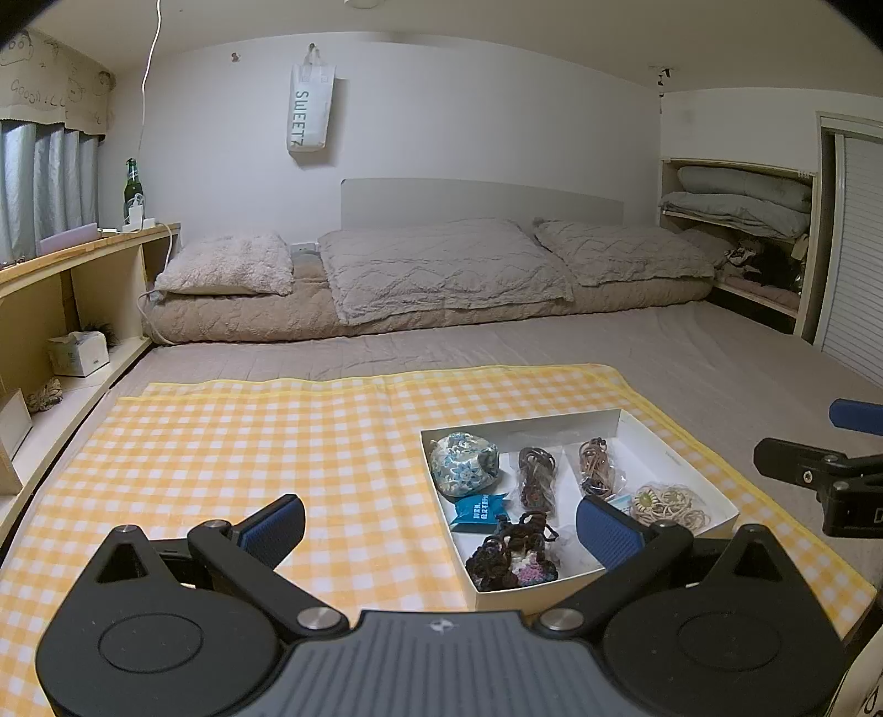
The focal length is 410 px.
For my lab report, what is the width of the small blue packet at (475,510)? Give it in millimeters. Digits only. 58
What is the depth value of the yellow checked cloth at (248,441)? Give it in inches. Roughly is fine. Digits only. 23
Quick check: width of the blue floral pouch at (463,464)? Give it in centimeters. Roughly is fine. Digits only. 9
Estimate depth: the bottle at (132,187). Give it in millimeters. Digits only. 909
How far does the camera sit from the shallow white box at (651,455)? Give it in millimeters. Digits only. 530
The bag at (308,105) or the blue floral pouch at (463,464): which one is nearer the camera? blue floral pouch
